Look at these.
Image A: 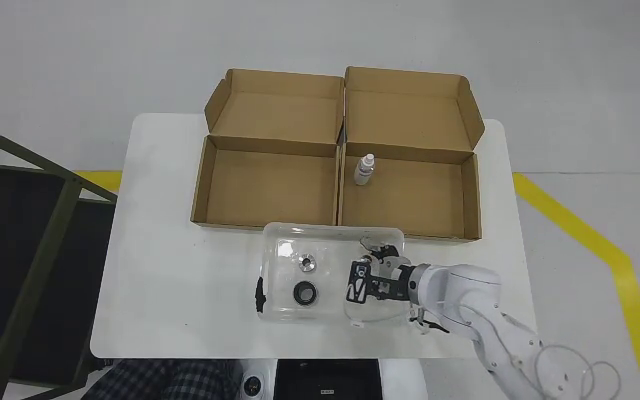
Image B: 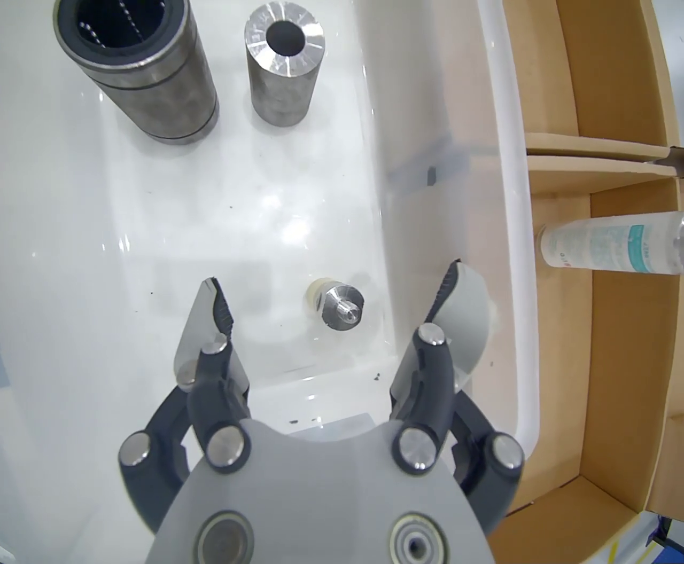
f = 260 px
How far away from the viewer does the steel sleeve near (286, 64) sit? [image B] 11.7 cm.
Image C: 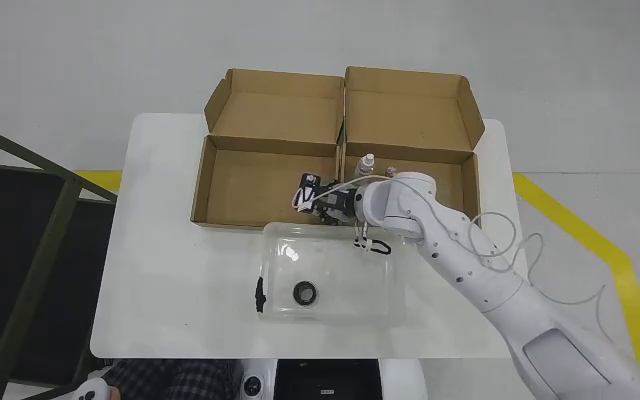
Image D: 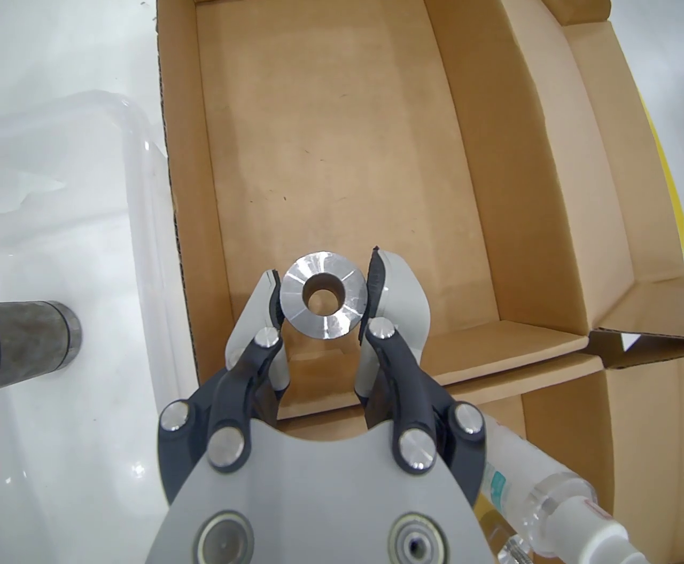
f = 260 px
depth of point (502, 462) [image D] 12.2 cm.
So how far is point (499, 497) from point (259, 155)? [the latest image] 25.4 cm.
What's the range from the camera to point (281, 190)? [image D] 19.1 cm.
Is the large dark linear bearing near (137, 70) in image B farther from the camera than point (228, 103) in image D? No.
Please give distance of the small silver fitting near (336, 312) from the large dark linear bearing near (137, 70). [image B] 12.8 cm.
